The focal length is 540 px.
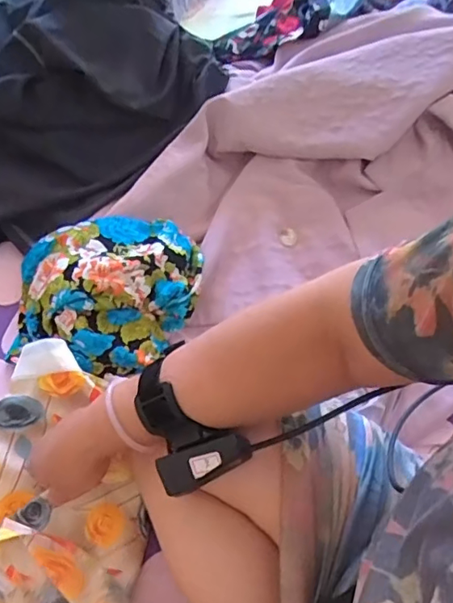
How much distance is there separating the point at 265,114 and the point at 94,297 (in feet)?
1.041

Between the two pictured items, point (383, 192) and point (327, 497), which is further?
point (383, 192)

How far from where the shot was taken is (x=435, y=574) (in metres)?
0.246

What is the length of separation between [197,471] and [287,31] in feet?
2.227

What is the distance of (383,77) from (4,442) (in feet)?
1.972

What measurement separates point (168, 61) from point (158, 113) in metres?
0.083

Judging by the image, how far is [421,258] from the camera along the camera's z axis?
308mm

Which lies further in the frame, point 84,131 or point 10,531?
point 84,131

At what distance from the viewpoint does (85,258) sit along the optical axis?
1.914 feet

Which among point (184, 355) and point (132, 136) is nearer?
point (184, 355)

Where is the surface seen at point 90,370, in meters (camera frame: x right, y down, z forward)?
(-0.145, 0.074, 0.560)

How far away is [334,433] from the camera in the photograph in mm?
452

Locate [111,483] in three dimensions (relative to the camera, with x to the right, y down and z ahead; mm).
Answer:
(-111, 176, 502)

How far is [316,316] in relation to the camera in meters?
0.366

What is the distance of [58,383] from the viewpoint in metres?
0.525

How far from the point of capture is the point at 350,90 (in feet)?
2.217

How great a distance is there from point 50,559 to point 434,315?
402 mm

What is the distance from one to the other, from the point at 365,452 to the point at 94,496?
25.7cm

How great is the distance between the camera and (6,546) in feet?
1.560

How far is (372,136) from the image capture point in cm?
67.6

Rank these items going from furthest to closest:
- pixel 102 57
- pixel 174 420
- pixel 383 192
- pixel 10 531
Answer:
pixel 102 57, pixel 383 192, pixel 10 531, pixel 174 420

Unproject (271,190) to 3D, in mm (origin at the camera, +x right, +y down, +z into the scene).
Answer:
(55, -137, 691)

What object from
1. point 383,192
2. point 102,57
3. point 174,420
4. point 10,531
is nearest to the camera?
point 174,420
